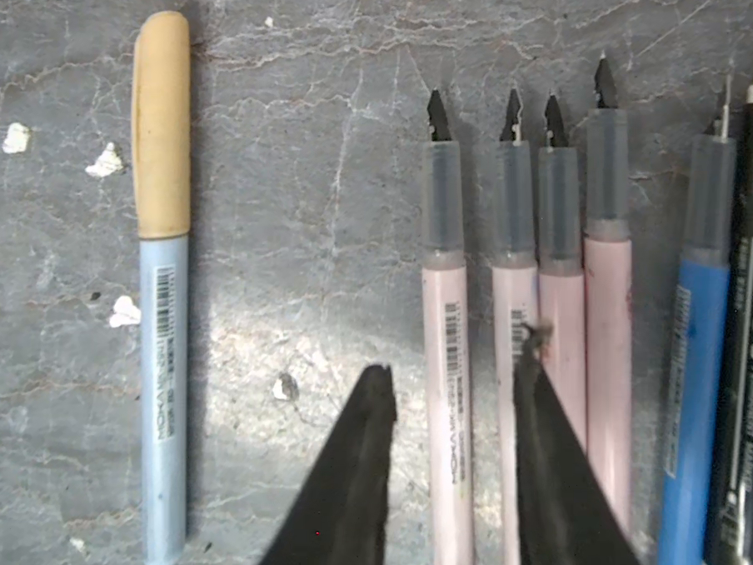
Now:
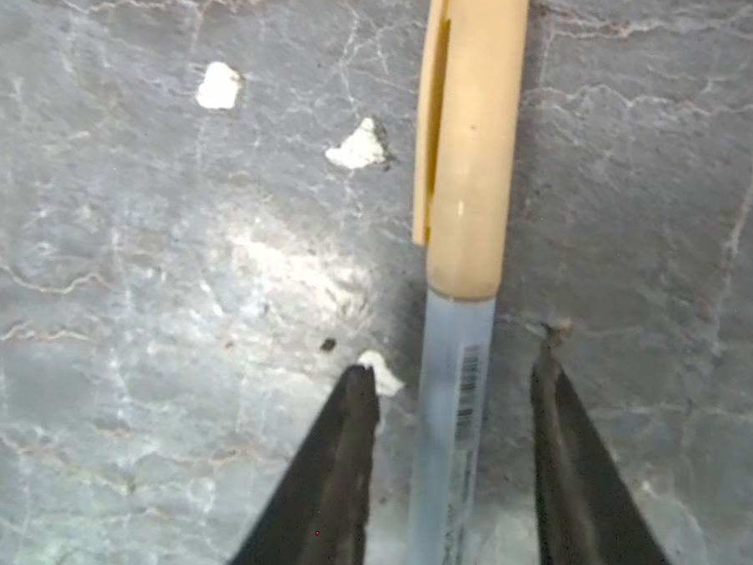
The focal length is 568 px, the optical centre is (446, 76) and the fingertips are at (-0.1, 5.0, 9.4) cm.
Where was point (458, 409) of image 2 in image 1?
[157, 310]
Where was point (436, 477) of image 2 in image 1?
[149, 361]
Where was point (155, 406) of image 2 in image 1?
out of view
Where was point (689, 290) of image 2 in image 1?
[314, 217]
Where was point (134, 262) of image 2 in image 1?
out of view
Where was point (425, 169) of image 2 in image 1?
[137, 165]
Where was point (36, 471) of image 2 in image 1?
out of view
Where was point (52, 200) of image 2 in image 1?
out of view
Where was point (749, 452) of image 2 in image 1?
[362, 317]
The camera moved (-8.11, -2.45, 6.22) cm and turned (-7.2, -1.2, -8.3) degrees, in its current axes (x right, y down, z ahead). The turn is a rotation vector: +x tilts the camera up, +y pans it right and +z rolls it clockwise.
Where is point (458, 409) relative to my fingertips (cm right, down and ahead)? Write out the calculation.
In image 1: (157, 310)
Lens distortion: small
Without the rotation = (157, 310) rotated by (7.2, 1.2, 8.3) degrees = (158, 188)
Shift in x = 158 - 458 = -300 px
Pixels from centre = 158 - 446 = -288 px
Depth = (focal length × move right - pixels from centre × move ahead) / shift = (568 × (-8.11) - (-288) × 6.22) / (-300) = (-4606.48 - (-1791.36)) / (-300) = -2815.12 / (-300) = 9.4 cm
Right of the camera ≈ 0.2 cm
Down from the camera ≈ 5.2 cm
From the fingertips = (right, down, depth) - fingertips = (0.2, 5.2, 9.4) - (-0.1, 5.0, 9.4) = (0.3, 0.2, 0.0) cm
Between the fingers? yes
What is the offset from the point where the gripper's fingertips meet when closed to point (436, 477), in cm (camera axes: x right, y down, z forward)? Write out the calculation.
In image 1: (149, 361)
Lens distortion: small
Without the rotation = (149, 361) rotated by (7.2, 1.2, 8.3) degrees = (147, 233)
Shift in x = 147 - 436 = -289 px
Pixels from centre = 147 - 446 = -299 px
Depth = (focal length × move right - pixels from centre × move ahead) / shift = (568 × (-8.11) - (-299) × 6.22) / (-289) = (-4606.48 - (-1859.78)) / (-289) = -2746.7 / (-289) = 9.5 cm
Right of the camera ≈ -0.2 cm
Down from the camera ≈ 6.3 cm
From the fingertips = (right, down, depth) - fingertips = (-0.2, 6.3, 9.5) - (-0.1, 5.0, 9.4) = (-0.1, 1.3, 0.1) cm
Between the fingers? maybe
